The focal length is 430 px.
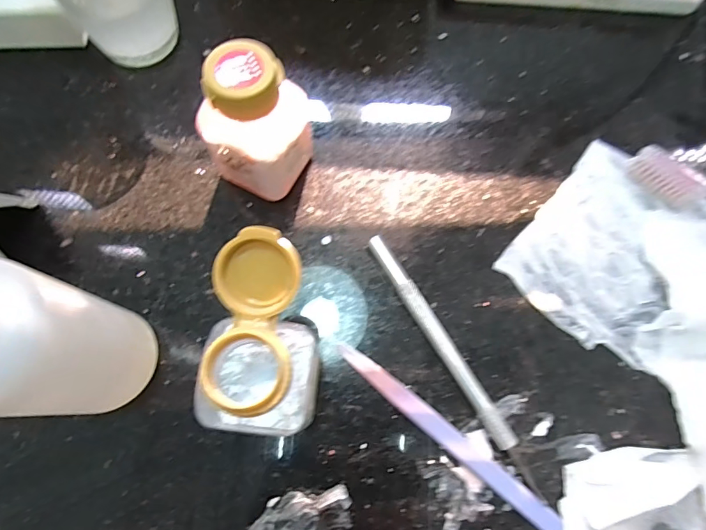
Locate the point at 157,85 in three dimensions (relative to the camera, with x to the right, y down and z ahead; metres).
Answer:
(-0.115, -0.106, 0.255)

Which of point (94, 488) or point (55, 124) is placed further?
point (55, 124)

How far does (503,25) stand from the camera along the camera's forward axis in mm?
277

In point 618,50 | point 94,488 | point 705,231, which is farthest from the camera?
point 618,50

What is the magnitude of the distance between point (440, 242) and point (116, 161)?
0.183 m

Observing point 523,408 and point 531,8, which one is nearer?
point 523,408

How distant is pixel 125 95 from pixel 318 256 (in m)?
0.153

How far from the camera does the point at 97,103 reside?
250 mm

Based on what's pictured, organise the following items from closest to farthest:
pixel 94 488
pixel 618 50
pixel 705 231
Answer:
pixel 94 488 → pixel 705 231 → pixel 618 50

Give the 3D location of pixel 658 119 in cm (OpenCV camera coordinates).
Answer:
(18.1, -8.6, 25.6)

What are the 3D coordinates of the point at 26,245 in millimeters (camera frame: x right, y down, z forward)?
(-162, -10, 214)

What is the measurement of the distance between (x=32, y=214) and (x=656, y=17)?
39.3 cm

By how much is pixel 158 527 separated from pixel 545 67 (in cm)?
32.0

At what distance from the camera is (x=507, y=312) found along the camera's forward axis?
0.716 ft

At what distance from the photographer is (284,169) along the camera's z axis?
0.691ft

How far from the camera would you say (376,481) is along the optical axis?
0.633ft

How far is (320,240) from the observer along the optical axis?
228 millimetres

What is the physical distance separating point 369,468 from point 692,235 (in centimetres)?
20.1

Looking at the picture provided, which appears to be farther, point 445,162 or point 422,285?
point 445,162

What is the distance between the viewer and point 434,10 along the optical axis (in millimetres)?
277

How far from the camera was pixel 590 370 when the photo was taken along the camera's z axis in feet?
0.690

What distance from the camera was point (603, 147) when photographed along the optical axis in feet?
0.812

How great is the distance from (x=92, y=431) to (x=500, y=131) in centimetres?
26.1
